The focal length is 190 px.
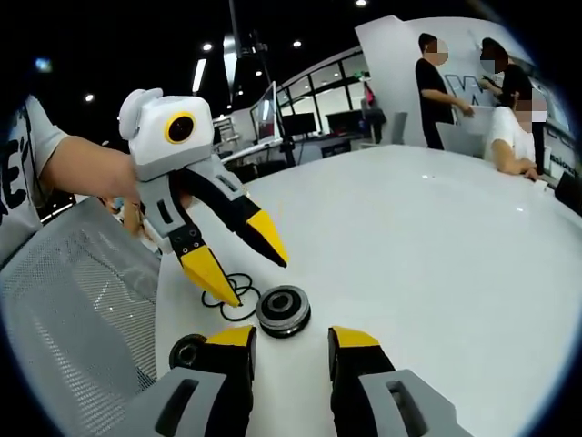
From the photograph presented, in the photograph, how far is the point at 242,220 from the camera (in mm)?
144

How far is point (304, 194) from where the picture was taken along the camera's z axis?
373 mm

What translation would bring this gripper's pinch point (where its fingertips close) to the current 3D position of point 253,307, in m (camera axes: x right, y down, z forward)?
(-0.039, 0.006, 0.035)

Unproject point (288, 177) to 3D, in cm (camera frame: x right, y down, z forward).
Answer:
(-1.2, -15.2, 52.5)

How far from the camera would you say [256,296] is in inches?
6.71

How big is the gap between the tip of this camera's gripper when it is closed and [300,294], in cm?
1.9

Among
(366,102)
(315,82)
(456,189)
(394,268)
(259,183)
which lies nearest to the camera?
(394,268)

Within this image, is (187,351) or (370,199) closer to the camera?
(187,351)

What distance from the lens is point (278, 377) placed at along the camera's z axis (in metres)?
0.101

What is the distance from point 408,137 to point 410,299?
181.7cm

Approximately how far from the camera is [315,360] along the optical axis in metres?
0.107

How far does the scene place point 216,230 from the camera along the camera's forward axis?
318 millimetres

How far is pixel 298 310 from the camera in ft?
0.421

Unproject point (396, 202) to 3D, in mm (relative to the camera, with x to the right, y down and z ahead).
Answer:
(157, -44, 263)

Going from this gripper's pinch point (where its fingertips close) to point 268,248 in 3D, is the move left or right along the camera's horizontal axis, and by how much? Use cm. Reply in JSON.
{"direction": "left", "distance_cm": 2.2}

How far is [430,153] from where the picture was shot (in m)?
0.522

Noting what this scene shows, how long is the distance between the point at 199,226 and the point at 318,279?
11.39 inches

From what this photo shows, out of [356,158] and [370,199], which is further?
[356,158]

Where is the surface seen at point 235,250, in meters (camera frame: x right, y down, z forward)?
(-0.076, 0.026, 0.248)

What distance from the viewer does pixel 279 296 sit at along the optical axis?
140mm

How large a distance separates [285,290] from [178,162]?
0.135 m

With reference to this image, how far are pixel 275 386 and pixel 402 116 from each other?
1938 millimetres

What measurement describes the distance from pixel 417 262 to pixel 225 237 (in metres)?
0.262

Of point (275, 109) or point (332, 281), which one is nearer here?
point (332, 281)

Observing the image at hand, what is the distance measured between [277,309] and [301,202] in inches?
9.31

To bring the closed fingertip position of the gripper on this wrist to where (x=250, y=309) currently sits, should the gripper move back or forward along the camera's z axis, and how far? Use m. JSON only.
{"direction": "forward", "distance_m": 0.033}

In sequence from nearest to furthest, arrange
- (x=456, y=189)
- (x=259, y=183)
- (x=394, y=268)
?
1. (x=394, y=268)
2. (x=456, y=189)
3. (x=259, y=183)
